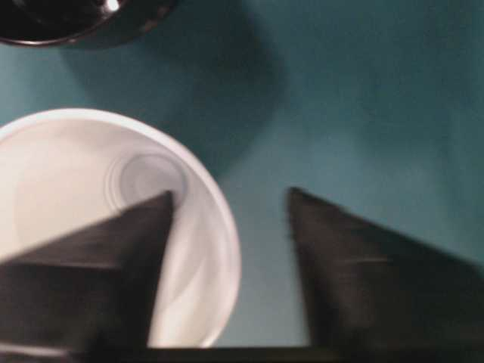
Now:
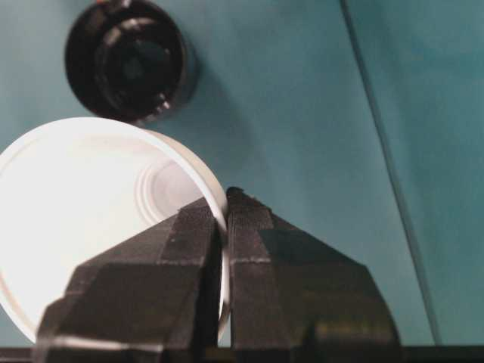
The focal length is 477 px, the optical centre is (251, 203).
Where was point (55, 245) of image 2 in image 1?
out of view
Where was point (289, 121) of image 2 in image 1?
[347, 44]
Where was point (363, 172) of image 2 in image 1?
[468, 142]
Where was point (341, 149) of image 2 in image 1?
[435, 100]
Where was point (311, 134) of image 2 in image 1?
[385, 70]
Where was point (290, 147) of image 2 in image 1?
[345, 92]
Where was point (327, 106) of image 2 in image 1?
[419, 19]
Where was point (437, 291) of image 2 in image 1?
out of view
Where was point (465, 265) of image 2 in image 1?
out of view
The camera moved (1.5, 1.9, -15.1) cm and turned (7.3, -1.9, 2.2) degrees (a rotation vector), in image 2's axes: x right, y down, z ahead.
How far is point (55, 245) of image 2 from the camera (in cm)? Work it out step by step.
Match in image 1: out of view, so can't triangulate
Estimated depth: about 14.8 cm
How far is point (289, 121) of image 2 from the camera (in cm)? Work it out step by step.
Match in image 1: (347, 44)
Lens distortion: small
Without the rotation = (347, 44) rotated by (-7.3, 1.9, -2.2) degrees = (355, 105)
Disparity in x = 355 - 289 = 66 px
Pixels from centre = 355 - 251 = 104 px
Depth = (focal length * move right - pixels from centre * move ahead) / disparity = (477 * 1.5 - 104 * (-15.1)) / 66 = (715.5 - (-1570.4)) / 66 = 2285.9 / 66 = 34.6 cm
